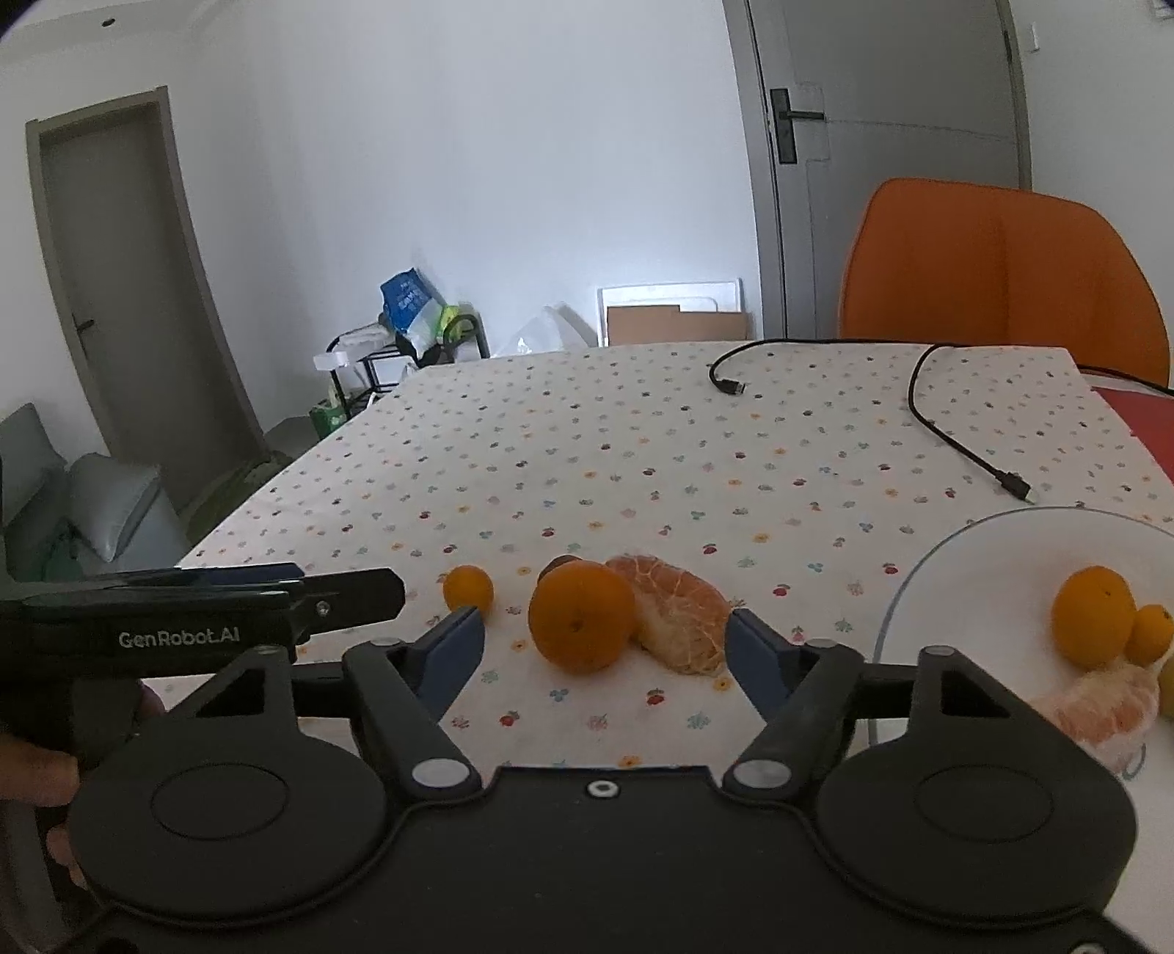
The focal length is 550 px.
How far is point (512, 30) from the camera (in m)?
1.306
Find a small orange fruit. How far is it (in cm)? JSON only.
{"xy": [468, 587], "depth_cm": 24.8}
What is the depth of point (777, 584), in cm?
23.8
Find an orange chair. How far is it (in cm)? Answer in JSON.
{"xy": [1005, 279], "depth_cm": 53.7}
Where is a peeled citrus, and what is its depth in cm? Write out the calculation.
Position in the image: (679, 613)
Endpoints: (644, 650), (689, 571)
Span in the image = sqrt((689 - 644)**2 + (650 - 571)**2) = 91 px
True span ~ 3.8 cm
Depth = focal length * true span / span in the image = 550 * 3.8 / 91 = 23.0 cm
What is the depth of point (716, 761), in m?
0.170
